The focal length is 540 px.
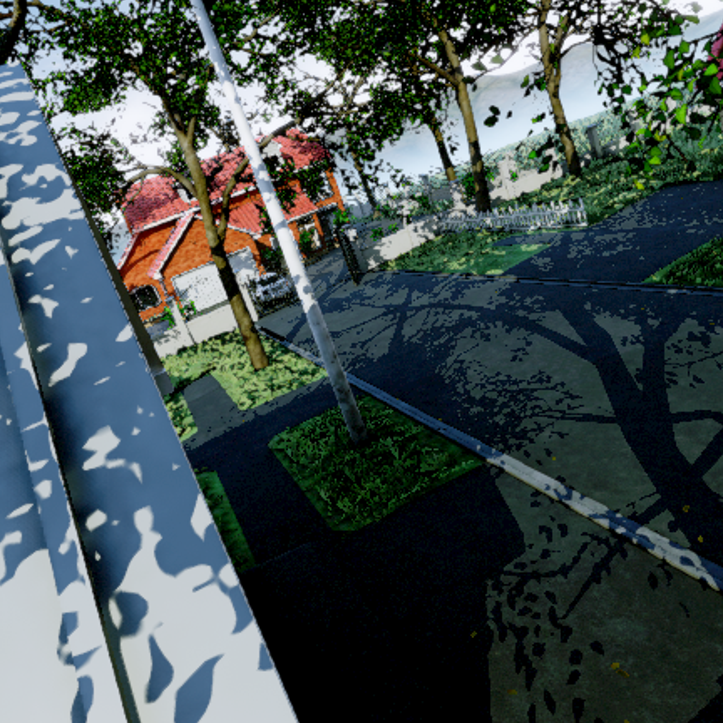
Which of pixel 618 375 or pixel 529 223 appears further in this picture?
pixel 529 223

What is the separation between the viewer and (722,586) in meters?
6.10

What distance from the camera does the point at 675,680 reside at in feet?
17.6

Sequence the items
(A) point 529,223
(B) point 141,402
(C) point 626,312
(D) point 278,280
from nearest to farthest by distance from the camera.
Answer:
(B) point 141,402 < (C) point 626,312 < (A) point 529,223 < (D) point 278,280

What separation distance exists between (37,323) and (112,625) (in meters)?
1.33

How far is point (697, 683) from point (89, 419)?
5711 mm

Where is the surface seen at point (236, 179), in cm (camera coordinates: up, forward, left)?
(566, 1585, 390)

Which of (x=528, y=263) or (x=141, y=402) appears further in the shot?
(x=528, y=263)

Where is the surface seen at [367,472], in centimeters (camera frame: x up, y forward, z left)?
(-196, 994, -5)

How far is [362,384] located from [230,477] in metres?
4.34

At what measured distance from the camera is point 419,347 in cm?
1508

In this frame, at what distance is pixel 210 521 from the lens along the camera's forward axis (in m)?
1.90

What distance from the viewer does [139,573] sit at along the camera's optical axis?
1793 mm

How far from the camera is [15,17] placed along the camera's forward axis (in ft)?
13.7

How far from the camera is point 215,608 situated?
176 cm

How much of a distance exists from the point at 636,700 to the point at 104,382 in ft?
17.9

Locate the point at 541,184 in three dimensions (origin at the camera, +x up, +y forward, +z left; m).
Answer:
(10.22, 31.21, -10.13)

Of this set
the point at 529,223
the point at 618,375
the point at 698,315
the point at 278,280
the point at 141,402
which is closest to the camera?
the point at 141,402

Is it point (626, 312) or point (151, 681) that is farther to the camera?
point (626, 312)

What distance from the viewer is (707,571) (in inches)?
251

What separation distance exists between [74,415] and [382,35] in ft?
47.4

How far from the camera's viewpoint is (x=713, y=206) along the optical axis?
686 inches

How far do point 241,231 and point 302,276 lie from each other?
78.4 feet
